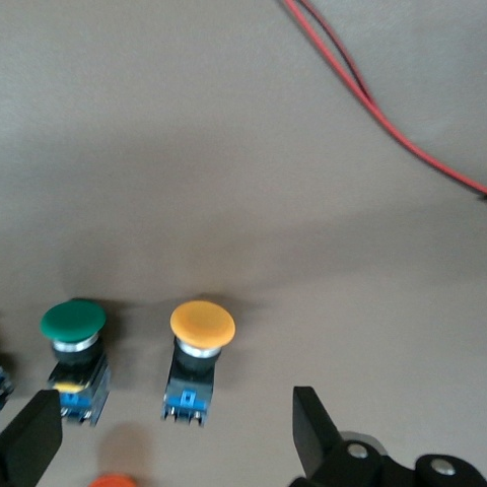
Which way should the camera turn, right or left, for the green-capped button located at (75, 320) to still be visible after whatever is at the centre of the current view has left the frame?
left
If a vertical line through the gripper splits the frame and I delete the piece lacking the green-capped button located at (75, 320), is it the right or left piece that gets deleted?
right
